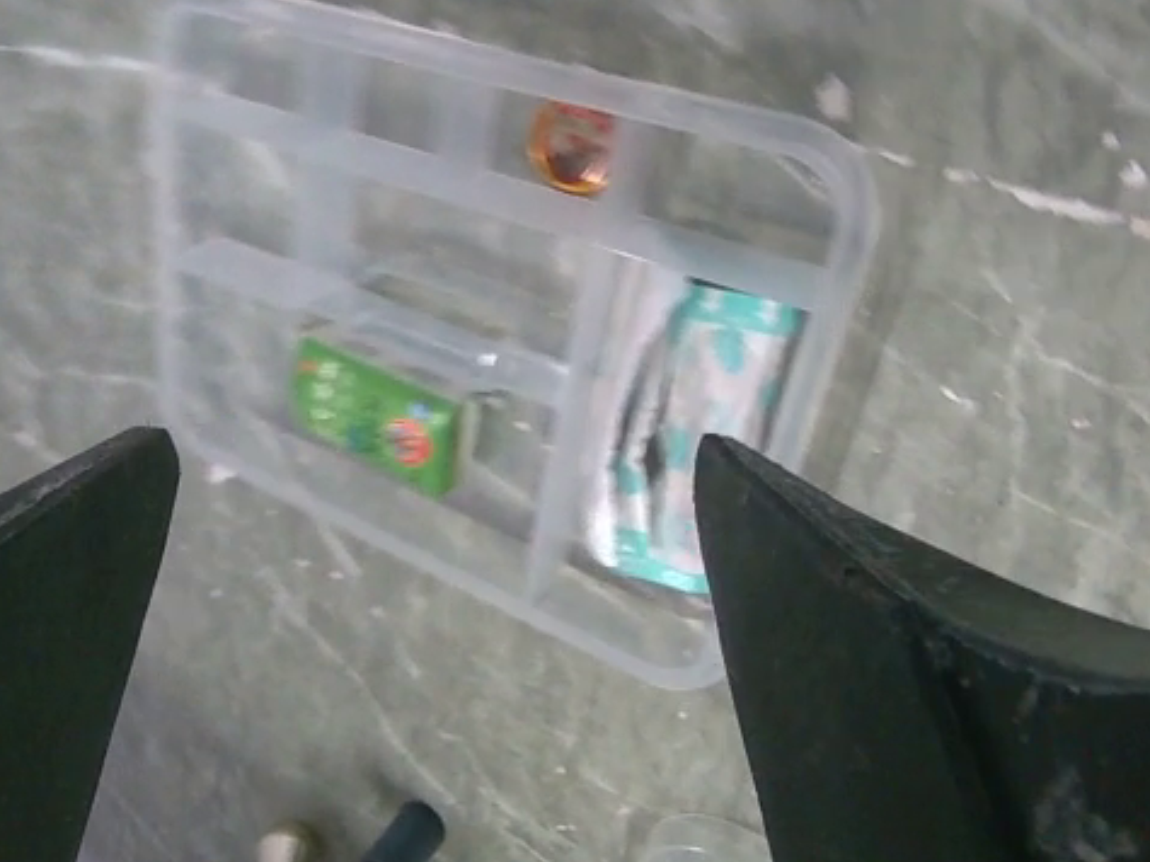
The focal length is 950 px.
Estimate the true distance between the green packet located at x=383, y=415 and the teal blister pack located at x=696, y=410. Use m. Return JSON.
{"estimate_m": 0.092}
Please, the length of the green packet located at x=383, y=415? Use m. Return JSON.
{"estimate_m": 0.058}
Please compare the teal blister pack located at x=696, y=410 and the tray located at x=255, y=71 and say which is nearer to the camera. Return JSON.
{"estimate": "teal blister pack"}
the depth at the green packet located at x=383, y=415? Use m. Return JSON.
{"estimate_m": 0.281}
